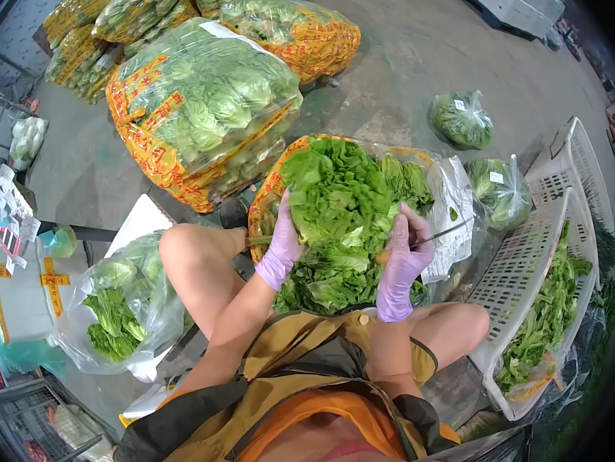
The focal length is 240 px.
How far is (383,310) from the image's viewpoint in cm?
32.8

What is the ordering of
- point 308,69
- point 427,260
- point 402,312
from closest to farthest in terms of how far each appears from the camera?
point 427,260 < point 402,312 < point 308,69

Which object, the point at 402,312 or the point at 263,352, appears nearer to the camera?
the point at 402,312

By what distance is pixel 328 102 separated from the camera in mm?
851

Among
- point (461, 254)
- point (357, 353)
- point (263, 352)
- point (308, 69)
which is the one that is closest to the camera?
point (263, 352)

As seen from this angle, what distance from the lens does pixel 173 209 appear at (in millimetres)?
838

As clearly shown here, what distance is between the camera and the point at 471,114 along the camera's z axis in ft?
2.17

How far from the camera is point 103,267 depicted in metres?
0.50

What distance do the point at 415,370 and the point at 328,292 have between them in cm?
34.3

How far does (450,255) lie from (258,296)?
624mm

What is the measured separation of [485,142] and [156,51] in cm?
119.8

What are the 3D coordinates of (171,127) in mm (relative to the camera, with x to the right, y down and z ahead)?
(-281, -216, 397)

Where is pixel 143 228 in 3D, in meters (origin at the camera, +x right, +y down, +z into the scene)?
(-0.563, -0.006, 0.673)

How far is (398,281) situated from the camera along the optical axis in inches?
11.57

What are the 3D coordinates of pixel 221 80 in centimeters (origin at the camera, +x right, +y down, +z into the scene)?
(-17.8, -32.4, 40.8)

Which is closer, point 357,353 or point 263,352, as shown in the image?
point 263,352

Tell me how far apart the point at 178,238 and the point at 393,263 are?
343mm

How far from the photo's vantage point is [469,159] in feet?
2.66

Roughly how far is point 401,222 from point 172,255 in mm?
361

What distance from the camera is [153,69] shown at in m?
0.40

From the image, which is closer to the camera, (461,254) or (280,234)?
(280,234)

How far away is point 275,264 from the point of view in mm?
385

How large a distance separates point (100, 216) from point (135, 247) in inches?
25.81
